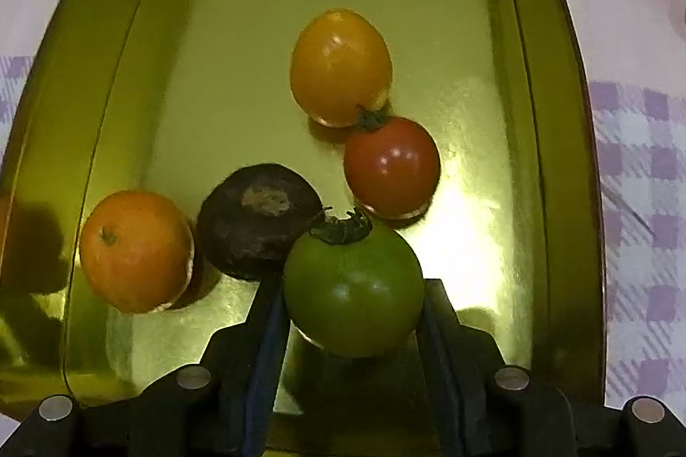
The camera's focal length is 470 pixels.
Q1. A vertical line starts at the photo's centre and slides sideways. To reach a side edge without ever crossing the orange at <136, 250>, which way should it slide, left or right?
A1. Right

Q2. Exchanging the orange at <136, 250> with the dark brown fruit at <259, 221>, does the dark brown fruit at <259, 221> travel toward the image's left or right side?
A2. Left

Q3. Turn the image a quarter turn counterclockwise. Which of the green tomato at <351, 297> or the dark brown fruit at <259, 221> would then be further left?
A3. The dark brown fruit

